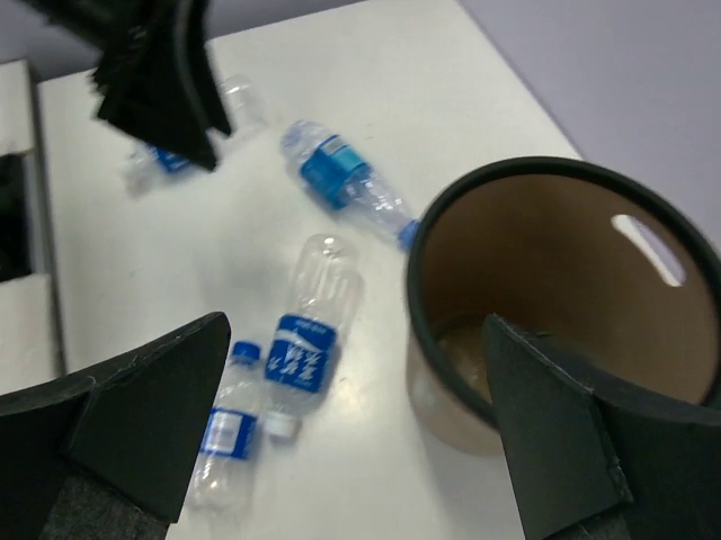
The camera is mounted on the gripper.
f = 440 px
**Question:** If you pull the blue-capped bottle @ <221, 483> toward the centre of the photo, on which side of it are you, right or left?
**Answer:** Right

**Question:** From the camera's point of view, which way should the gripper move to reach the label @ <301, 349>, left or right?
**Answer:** Left

